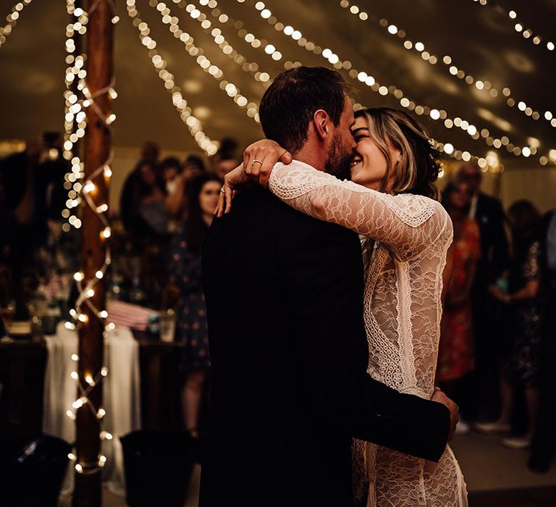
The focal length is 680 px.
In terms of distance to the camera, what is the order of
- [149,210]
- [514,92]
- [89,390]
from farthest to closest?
[149,210]
[514,92]
[89,390]

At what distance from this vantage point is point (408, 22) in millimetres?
3986

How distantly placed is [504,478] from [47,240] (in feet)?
12.8

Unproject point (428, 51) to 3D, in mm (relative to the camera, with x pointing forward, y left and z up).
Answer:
(4289, -943, 1270)

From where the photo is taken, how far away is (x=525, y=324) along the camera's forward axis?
437 centimetres

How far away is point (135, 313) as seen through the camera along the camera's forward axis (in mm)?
3795

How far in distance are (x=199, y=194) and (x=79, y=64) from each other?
2.52 meters

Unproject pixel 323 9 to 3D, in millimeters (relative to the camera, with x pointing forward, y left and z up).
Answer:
(4332, -291, 1544)

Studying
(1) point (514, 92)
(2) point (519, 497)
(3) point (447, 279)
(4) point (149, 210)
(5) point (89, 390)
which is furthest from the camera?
(4) point (149, 210)

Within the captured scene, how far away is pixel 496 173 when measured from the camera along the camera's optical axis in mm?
7812

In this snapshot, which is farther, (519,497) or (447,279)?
(519,497)

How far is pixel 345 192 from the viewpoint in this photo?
1340 mm

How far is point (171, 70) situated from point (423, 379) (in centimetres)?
590

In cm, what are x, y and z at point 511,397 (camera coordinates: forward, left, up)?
(470, -160, -99)

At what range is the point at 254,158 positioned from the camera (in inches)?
56.3

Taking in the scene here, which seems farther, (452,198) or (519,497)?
(452,198)

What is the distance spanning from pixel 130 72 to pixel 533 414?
5.04 m

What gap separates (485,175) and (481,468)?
474cm

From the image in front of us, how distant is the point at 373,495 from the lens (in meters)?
1.56

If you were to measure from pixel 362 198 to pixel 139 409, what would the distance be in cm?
245

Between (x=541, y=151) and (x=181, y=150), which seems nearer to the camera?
(x=541, y=151)

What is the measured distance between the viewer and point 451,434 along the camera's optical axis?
144cm

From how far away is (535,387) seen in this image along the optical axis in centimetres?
430
